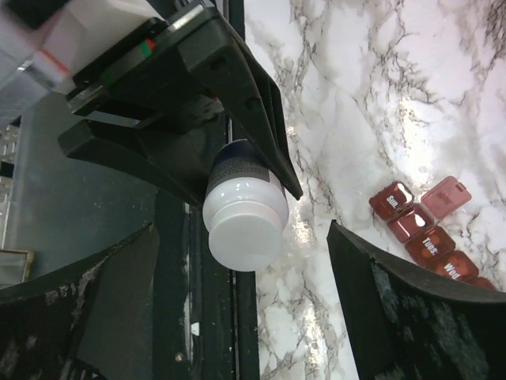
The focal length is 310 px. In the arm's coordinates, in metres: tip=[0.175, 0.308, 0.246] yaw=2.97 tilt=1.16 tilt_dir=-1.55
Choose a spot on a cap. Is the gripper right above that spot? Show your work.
Cap: pixel (245, 229)
Where the gripper would land: (249, 234)
Gap right in the picture ≈ -0.002 m
Gap up in the picture ≈ 0.003 m
Picture right, in the arm's axes = (cos(yaw), sin(yaw)) = (cos(2.97), sin(2.97)) = (-0.985, 0.171)
Picture up, in the arm's axes = (-sin(yaw), cos(yaw)) = (-0.171, -0.985)
Move = gap right × picture right + gap up × picture up = -0.002 × (-0.985, 0.171) + 0.003 × (-0.171, -0.985) = (0.001, -0.003) m
Goal = tip + move = (0.175, 0.308) + (0.001, -0.003) = (0.176, 0.305) m
Distance to move = √(0.001² + (-0.003)²) = 0.003 m
Lined up (within 0.02 m)? 0.003 < 0.02, so yes
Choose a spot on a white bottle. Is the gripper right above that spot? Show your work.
White bottle: pixel (245, 213)
Where the gripper would land: (249, 234)
Gap right in the picture ≈ 0.000 m
Gap up in the picture ≈ 0.009 m
Picture right, in the arm's axes = (cos(yaw), sin(yaw)) = (cos(2.97), sin(2.97)) = (-0.985, 0.171)
Picture up, in the arm's axes = (-sin(yaw), cos(yaw)) = (-0.171, -0.985)
Move = gap right × picture right + gap up × picture up = 0.000 × (-0.985, 0.171) + 0.009 × (-0.171, -0.985) = (-0.002, -0.009) m
Goal = tip + move = (0.175, 0.308) + (-0.002, -0.009) = (0.173, 0.299) m
Distance to move = √((-0.002)² + (-0.009)²) = 0.009 m
Lined up (within 0.02 m)? 0.009 < 0.02, so yes
